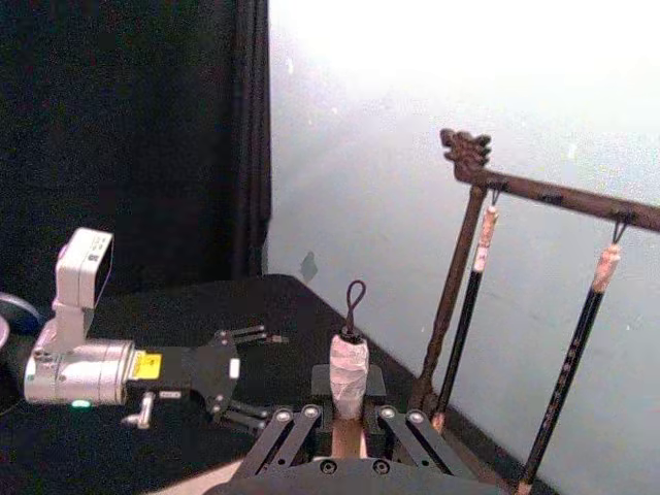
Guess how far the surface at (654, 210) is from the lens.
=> around 221 millimeters
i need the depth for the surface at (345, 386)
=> around 138 millimeters
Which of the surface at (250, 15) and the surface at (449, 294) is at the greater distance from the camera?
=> the surface at (250, 15)
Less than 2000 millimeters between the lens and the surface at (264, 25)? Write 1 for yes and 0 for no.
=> 1
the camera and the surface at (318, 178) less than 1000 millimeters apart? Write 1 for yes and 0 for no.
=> 1
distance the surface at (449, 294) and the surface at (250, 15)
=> around 785 millimeters
